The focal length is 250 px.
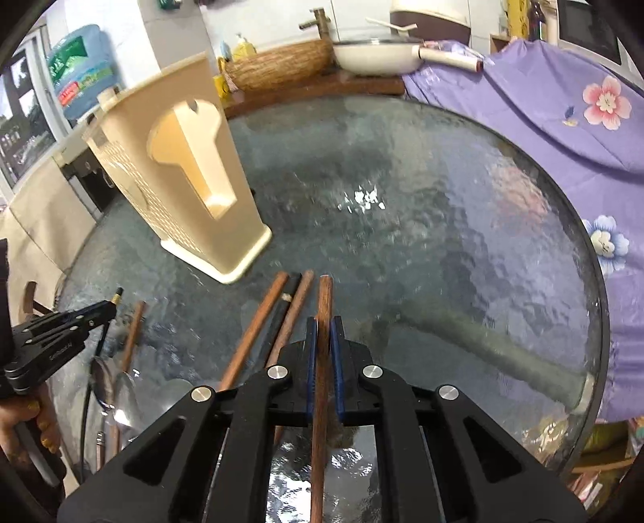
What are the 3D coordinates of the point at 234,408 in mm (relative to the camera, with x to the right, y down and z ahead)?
(-25, 43, 59)

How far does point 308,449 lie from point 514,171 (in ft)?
1.115

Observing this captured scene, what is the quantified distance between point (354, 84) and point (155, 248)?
2.081 ft

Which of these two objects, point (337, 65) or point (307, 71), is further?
point (337, 65)

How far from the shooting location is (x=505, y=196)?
0.642ft

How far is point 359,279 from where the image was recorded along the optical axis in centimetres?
17.0

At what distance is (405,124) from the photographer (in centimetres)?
32.4

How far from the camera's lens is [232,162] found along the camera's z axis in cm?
15.2

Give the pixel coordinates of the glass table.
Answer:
[443,225]

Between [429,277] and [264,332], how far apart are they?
0.118m

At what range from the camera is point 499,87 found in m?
0.379

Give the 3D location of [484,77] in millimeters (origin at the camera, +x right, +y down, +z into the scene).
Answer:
(415, -466, 394)

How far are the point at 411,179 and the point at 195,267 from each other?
0.744 ft

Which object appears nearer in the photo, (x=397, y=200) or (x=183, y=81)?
(x=183, y=81)

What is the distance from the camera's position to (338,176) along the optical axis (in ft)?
0.834

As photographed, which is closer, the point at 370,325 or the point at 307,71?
the point at 370,325

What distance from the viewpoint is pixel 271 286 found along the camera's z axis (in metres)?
0.173

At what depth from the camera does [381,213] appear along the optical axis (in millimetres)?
207
